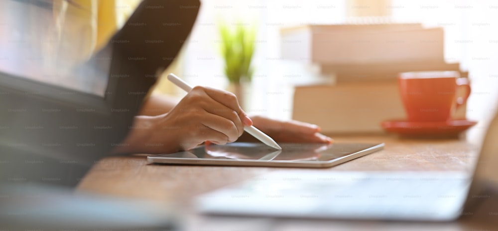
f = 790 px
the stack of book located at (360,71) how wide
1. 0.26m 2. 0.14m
1

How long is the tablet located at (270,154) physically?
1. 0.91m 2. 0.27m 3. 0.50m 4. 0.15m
2

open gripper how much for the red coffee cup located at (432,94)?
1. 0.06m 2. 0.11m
2

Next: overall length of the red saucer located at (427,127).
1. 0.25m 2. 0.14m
2

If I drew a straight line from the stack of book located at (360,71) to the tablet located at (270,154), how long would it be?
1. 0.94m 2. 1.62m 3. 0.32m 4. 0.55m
4

